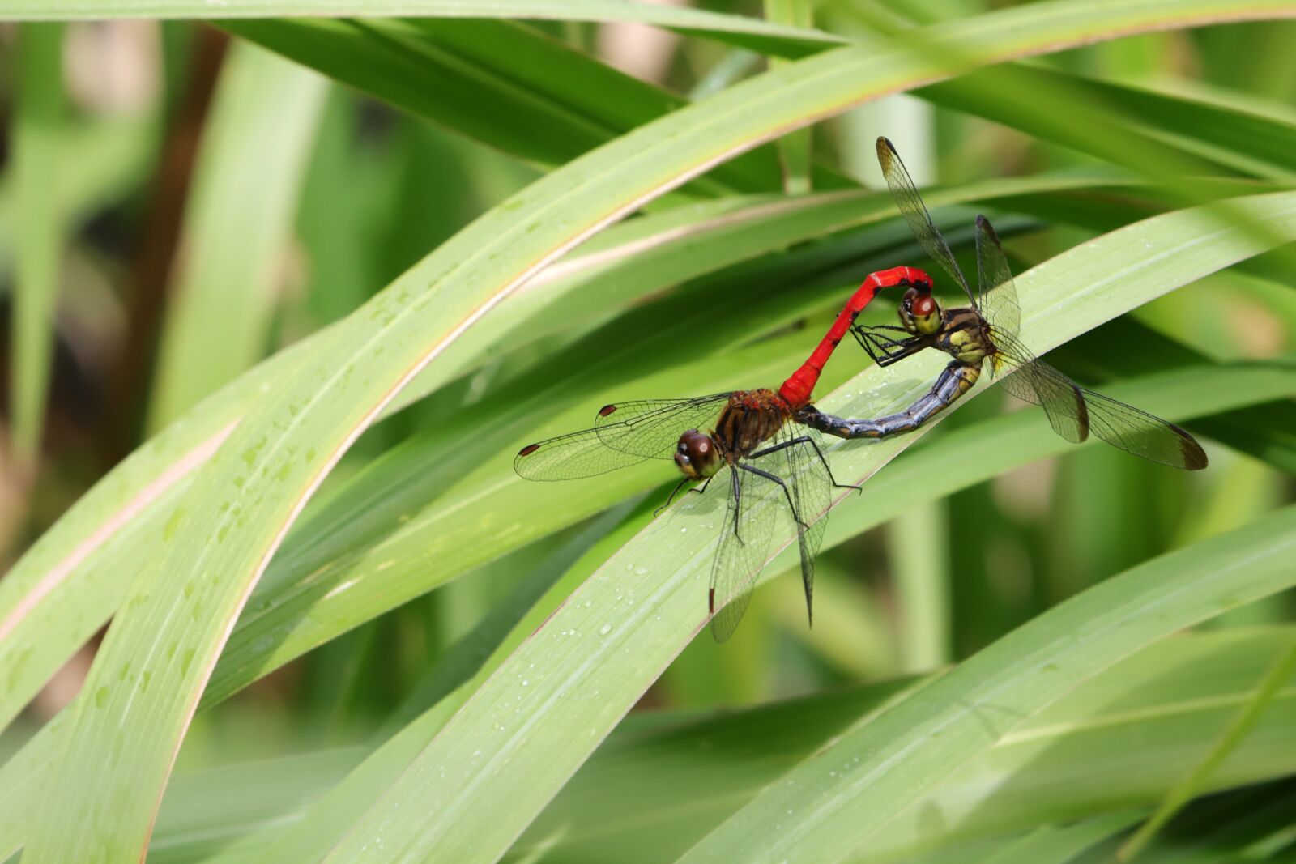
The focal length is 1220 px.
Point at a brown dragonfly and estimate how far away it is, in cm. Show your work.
Position in the image: (735, 449)
Edges: (525, 477), (930, 291)
Size in pixels = √((930 - 525)² + (477 - 291)²) = 446 px
Actual size ≈ 5.2 cm
Depth = focal length × actual size / size in pixels = 1220 × 5.2 / 446 = 14.2 cm
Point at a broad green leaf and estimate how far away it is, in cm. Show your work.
Position in the image: (498, 77)
Edges: (226, 22), (778, 166)
Size in pixels = √((778 - 226)² + (166 - 22)²) = 570 px
Actual size ≈ 6.9 cm
Depth = focal length × actual size / size in pixels = 1220 × 6.9 / 570 = 14.8 cm
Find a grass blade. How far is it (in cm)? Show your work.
Position in the image: (36, 231)
Edges: (25, 472), (44, 25)
Size in pixels = √((44 - 25)² + (472 - 25)²) = 447 px
Actual size ≈ 7.8 cm
Depth = focal length × actual size / size in pixels = 1220 × 7.8 / 447 = 21.3 cm
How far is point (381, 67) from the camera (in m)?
0.14
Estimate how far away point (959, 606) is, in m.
0.25
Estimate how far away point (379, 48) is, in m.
0.14
